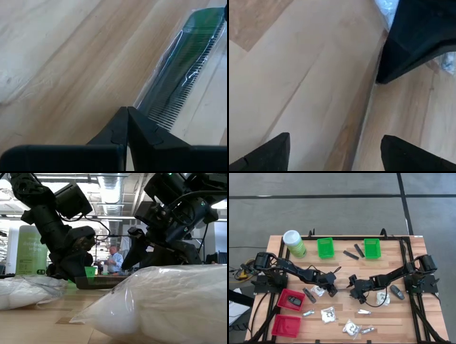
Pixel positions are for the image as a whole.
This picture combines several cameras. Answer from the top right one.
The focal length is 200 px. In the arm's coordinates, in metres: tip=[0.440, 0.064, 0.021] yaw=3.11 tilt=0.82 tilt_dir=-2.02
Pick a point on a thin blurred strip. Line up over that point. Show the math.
Thin blurred strip: pixel (356, 136)
Spot straight below the gripper: (313, 149)
Error right in the picture ≈ 0.036 m
Error up in the picture ≈ 0.012 m
Picture right, in the arm's axes = (cos(yaw), sin(yaw)) = (cos(3.11), sin(3.11)) = (-1.000, 0.032)
Picture up, in the arm's axes = (-sin(yaw), cos(yaw)) = (-0.032, -1.000)
Move = error right · picture right + error up · picture up = 0.036 · (-1.000, 0.032) + 0.012 · (-0.032, -1.000) = (-0.036, -0.011) m
New position = tip + move = (0.440, 0.064) + (-0.036, -0.011) = (0.404, 0.053) m
Distance to move = √((-0.036)² + (-0.011)²) = 0.038 m
Lined up before the move (within 0.02 m)? 0.038 ≥ 0.02, so no
